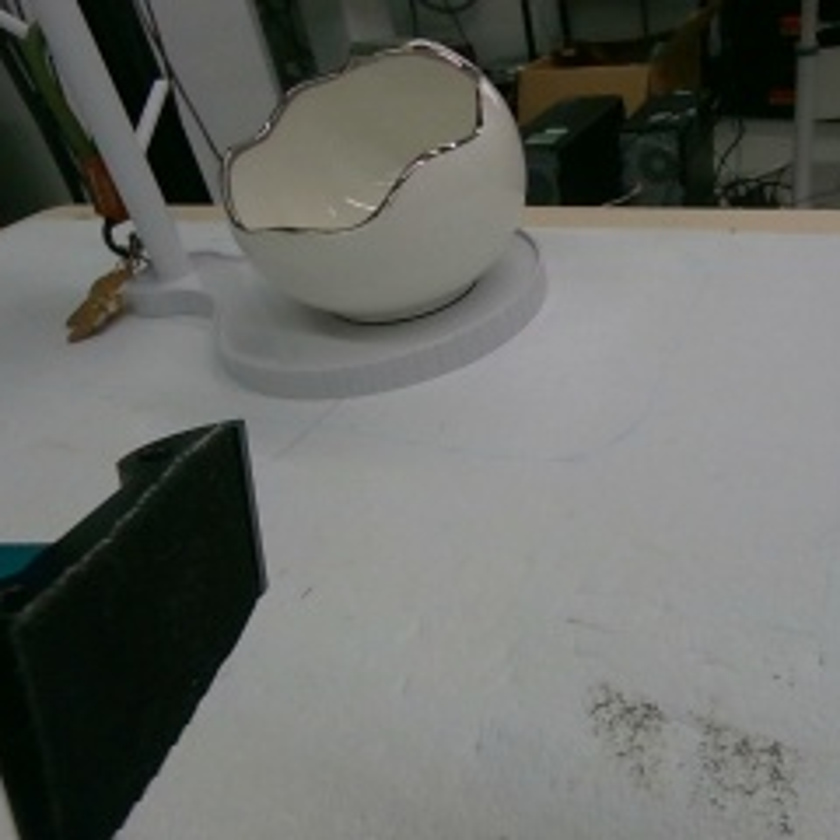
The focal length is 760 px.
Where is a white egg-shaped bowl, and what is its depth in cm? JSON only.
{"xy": [400, 236], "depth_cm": 29.8}
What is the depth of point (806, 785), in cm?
16.6
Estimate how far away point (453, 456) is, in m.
0.280
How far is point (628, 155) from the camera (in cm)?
170.8
